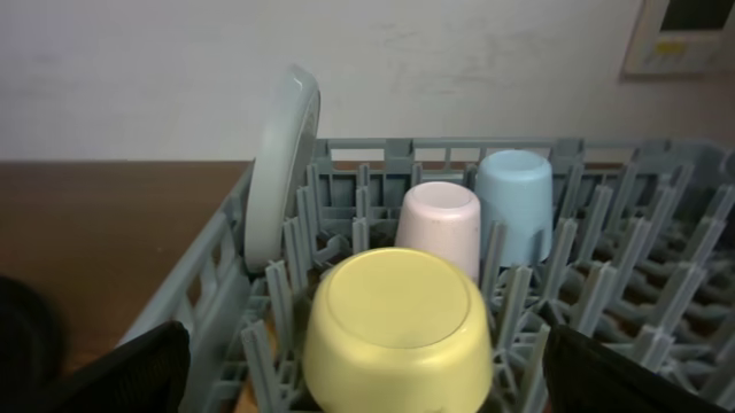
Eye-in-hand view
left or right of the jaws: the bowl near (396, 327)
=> right
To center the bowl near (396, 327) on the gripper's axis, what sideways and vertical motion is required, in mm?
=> right 16, down 64
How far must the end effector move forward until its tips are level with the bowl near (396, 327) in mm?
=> 74
